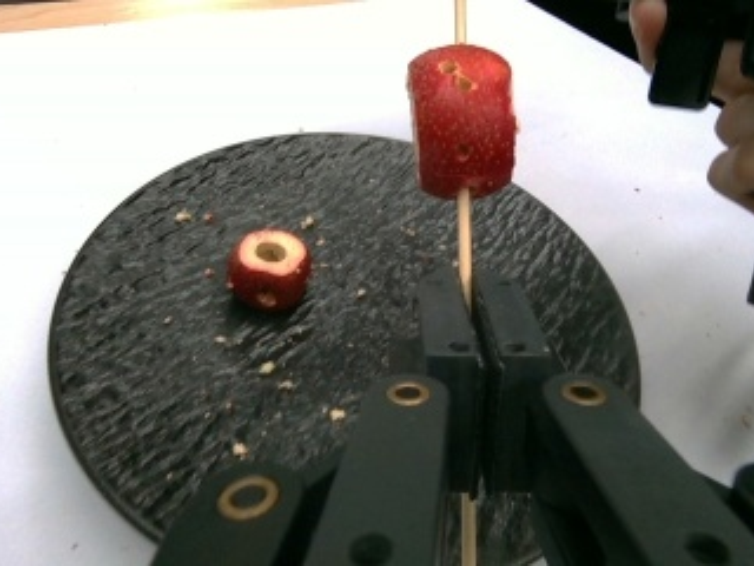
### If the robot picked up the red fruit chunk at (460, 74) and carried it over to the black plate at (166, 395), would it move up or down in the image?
down

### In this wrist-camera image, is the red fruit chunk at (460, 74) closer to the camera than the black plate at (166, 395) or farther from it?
closer

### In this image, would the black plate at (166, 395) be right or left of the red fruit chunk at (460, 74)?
left

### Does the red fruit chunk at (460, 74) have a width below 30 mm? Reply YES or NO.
YES

